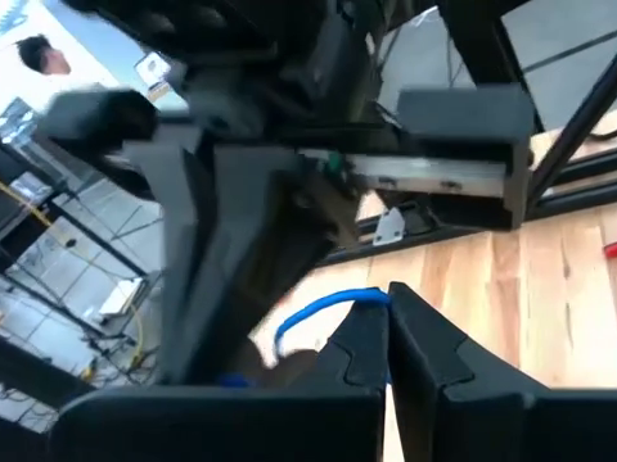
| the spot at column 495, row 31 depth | 2.5 feet |
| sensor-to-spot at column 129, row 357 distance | 8.7 feet |
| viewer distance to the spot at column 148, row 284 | 9.7 feet |
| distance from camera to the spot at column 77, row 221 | 9.3 feet |
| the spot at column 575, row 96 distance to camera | 5.6 feet |
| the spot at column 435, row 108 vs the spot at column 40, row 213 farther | the spot at column 40, row 213 |
